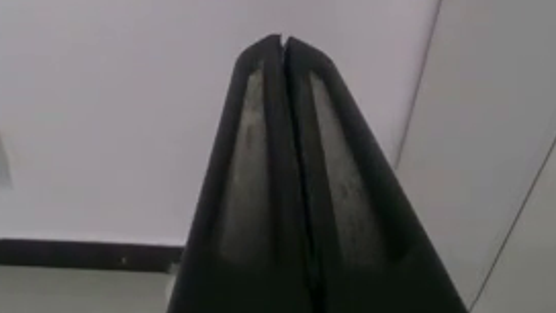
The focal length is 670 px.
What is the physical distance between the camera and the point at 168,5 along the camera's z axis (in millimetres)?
772

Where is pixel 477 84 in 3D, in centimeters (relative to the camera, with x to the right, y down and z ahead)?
(19.1, -7.1, 66.7)

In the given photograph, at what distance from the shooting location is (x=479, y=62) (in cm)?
66.0

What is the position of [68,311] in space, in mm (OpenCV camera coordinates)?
(-341, 249, 1079)

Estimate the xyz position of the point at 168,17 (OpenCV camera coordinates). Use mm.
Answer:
(-134, -166, 784)

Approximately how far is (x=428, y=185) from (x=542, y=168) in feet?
0.94

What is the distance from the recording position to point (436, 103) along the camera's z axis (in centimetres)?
79.0

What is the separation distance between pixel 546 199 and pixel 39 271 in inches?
33.00

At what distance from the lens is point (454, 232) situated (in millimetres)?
730

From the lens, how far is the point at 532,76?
54.6cm

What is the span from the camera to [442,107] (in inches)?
30.47

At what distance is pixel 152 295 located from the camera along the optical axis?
3.649 feet

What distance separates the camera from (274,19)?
0.79 meters

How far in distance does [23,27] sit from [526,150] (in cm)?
57.6

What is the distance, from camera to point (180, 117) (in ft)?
2.95
